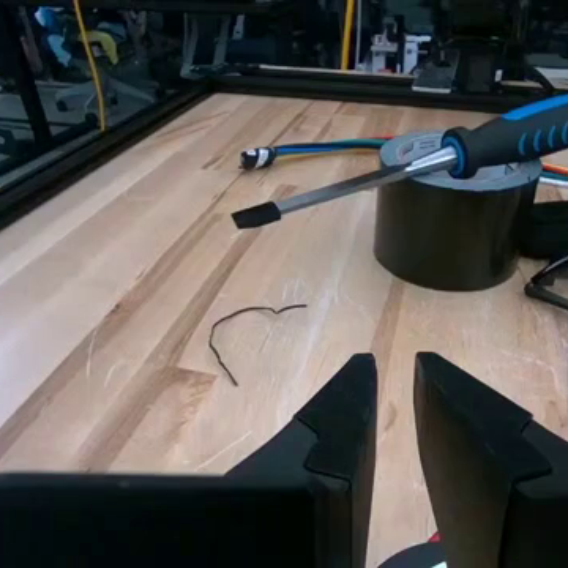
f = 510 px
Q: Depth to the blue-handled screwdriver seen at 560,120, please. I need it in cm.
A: 31.8 centimeters
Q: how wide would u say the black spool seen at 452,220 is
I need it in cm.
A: 9.6 centimeters
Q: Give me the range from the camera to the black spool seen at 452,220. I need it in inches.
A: 12.3 inches
